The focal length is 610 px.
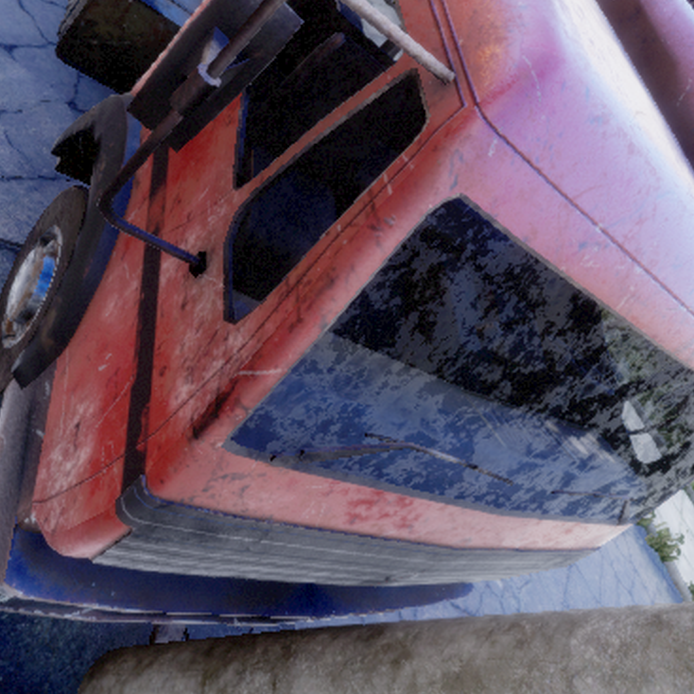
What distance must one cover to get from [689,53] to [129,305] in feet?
7.33

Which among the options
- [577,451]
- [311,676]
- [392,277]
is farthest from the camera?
[392,277]

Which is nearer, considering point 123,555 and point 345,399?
point 345,399

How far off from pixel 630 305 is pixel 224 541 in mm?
1481

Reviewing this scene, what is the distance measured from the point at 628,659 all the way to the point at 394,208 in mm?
1484

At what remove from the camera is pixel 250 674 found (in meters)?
2.83

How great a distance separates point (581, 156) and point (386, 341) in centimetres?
219

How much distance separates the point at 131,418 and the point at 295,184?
4.05 ft

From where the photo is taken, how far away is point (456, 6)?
1.41 meters

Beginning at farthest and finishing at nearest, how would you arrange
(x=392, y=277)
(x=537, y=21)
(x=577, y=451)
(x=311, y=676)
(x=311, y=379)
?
(x=392, y=277) > (x=577, y=451) > (x=311, y=676) > (x=311, y=379) > (x=537, y=21)

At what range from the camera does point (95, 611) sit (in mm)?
2719

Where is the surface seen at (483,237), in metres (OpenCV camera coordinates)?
(0.92, -0.77, 4.04)

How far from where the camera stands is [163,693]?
3.12m

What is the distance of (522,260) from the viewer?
3593mm

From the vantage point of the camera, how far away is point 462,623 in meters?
2.37

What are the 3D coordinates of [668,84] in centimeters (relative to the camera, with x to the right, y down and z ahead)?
(117, -96, 209)

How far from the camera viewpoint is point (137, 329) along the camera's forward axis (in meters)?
2.09

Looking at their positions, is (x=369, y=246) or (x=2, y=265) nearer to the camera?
(x=369, y=246)

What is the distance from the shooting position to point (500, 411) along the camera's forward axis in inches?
115

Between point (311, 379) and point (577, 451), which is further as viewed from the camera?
point (577, 451)

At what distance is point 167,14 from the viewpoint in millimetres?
4035

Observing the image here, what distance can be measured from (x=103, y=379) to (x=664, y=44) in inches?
93.8

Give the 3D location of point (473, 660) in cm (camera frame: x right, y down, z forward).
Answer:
(42, 102, 219)
